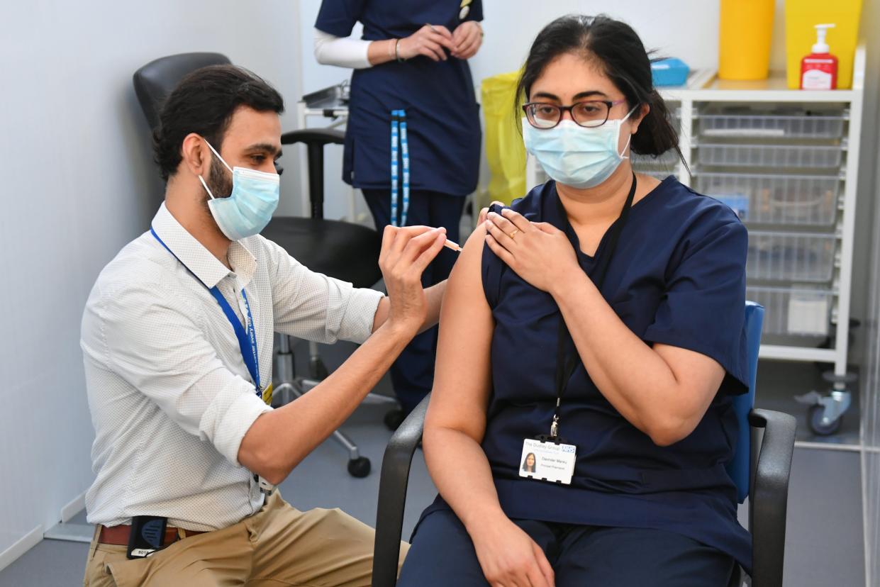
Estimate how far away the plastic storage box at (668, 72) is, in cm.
304.5
